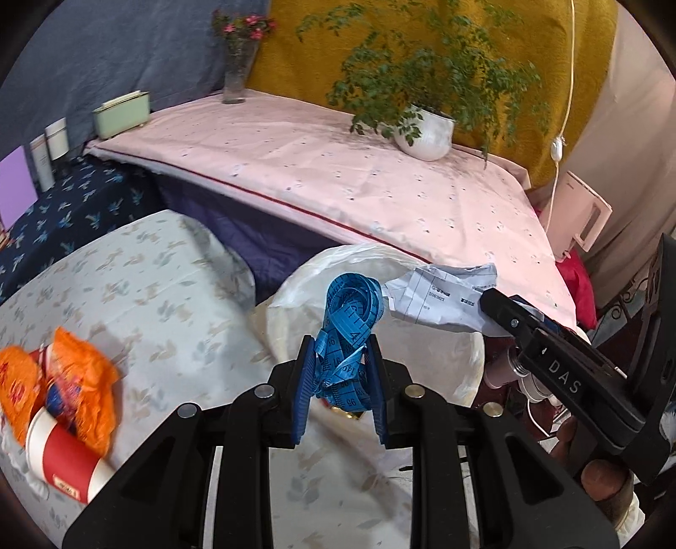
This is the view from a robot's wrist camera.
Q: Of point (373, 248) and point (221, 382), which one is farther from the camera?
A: Point (373, 248).
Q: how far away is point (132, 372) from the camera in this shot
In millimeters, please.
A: 183 mm.
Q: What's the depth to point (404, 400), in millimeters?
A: 73 mm.
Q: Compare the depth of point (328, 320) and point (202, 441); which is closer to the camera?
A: Point (202, 441).
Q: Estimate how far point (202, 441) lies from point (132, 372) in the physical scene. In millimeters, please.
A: 213 mm.
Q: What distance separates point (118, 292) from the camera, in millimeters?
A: 236 mm.
